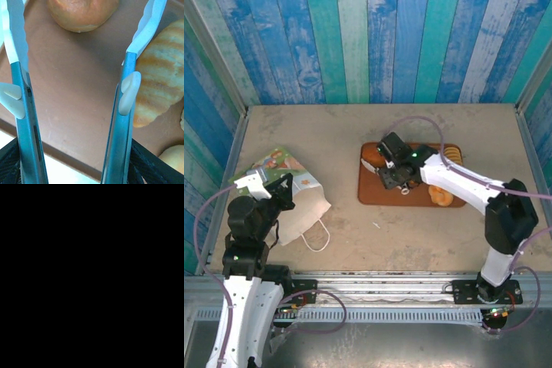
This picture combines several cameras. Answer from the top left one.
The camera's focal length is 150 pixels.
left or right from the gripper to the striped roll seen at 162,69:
Right
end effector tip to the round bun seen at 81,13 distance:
13.7 centimeters
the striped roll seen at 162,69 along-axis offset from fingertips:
8.4 centimeters
